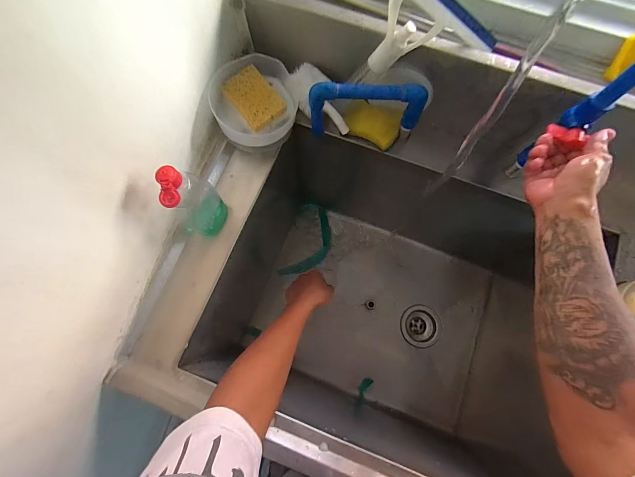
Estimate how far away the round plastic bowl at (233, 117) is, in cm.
52.8
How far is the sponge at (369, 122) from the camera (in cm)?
54.2
